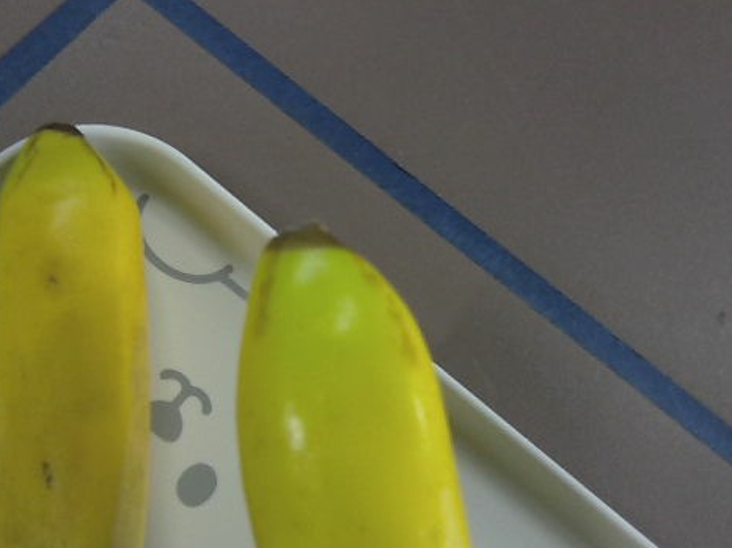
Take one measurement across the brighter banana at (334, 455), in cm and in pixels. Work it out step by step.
Actual size ~ 3.6 cm
Edge pixels: (241, 473), (451, 433)
Size in the image = sqrt((451 - 241)**2 + (473 - 433)**2) = 214 px
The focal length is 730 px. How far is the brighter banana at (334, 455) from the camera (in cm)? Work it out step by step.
Distance from the camera = focal length * actual size / size in the image = 730 * 3.6 / 214 = 12.3 cm
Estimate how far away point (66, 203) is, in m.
0.156
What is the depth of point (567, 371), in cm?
20.8
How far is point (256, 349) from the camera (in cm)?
12.7
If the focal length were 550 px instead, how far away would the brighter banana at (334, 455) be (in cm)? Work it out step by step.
Distance from the camera = focal length * actual size / size in the image = 550 * 3.6 / 214 = 9.3 cm
